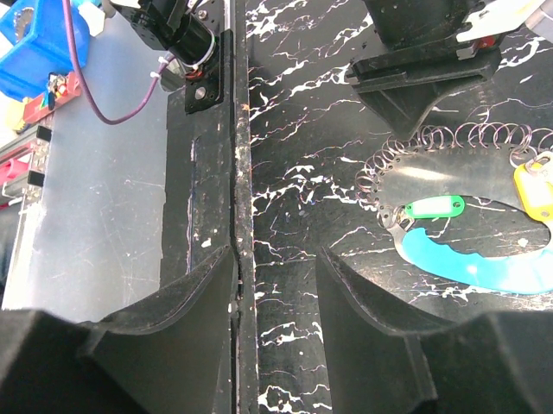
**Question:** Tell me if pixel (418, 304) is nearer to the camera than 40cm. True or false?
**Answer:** true

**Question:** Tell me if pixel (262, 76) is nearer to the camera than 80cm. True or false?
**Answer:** true

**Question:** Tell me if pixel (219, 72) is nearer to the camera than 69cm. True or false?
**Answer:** true

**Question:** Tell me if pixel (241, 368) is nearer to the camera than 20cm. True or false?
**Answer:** false

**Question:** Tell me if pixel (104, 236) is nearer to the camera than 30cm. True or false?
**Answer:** false

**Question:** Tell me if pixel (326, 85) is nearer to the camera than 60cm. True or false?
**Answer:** true

